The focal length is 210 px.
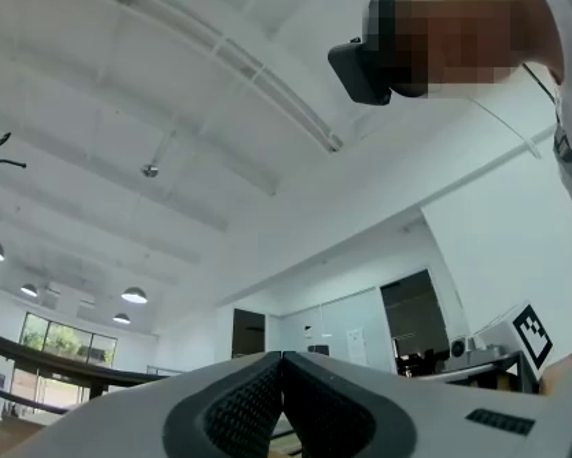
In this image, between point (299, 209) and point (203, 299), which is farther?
point (203, 299)

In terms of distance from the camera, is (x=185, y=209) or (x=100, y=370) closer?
(x=100, y=370)

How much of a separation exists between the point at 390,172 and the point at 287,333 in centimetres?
505.9

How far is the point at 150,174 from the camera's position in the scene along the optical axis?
250.9cm

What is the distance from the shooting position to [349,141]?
3083 mm

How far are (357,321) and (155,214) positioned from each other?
5423 millimetres

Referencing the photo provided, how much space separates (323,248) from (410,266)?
2714 millimetres

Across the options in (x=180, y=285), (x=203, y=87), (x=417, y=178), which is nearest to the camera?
(x=417, y=178)

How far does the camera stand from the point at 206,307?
4592mm

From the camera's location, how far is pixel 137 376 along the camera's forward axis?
0.81 metres

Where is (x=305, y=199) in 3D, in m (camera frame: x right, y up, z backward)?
(0.302, 0.467, -3.263)

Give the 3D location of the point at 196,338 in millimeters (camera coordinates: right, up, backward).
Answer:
(-2455, -2955, -4918)

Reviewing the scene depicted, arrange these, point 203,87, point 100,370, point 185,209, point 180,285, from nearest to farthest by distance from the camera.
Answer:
1. point 100,370
2. point 203,87
3. point 185,209
4. point 180,285

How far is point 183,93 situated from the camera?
2.64 meters

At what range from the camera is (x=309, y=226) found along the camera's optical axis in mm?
2908

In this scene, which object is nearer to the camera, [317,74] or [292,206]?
[317,74]

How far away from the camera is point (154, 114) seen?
273.0cm

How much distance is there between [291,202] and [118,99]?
3.21 meters

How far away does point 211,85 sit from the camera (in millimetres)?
2596

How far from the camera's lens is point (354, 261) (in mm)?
5040

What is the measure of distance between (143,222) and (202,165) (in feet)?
8.21

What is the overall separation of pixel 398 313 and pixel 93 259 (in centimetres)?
895.2

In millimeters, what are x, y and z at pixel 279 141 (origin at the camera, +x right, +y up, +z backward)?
(-111, 1474, -3410)
